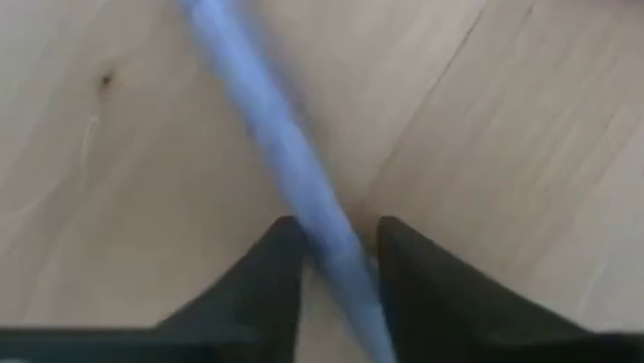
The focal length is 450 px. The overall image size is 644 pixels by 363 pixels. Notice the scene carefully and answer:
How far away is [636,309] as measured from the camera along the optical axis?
0.09 m

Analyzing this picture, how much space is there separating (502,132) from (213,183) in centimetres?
5.0

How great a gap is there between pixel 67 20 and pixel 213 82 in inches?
1.06

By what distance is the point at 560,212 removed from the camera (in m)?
0.08

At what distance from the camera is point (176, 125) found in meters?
0.07

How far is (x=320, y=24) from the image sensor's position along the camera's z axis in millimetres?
71

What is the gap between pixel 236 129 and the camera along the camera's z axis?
0.07 m

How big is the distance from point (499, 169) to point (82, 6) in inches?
2.98

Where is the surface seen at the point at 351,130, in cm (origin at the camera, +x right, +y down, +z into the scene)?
(0.5, -0.8, 7.6)

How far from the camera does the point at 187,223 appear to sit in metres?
0.08

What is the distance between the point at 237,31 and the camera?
6.8 centimetres

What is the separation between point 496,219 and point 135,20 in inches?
2.74

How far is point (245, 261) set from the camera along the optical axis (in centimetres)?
7.0

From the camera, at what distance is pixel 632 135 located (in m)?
0.08

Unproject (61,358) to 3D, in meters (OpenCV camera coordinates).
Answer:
(-0.018, 0.012, 0.030)

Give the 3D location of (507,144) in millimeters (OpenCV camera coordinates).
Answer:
(32, -6, 80)

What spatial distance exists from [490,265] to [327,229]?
32mm
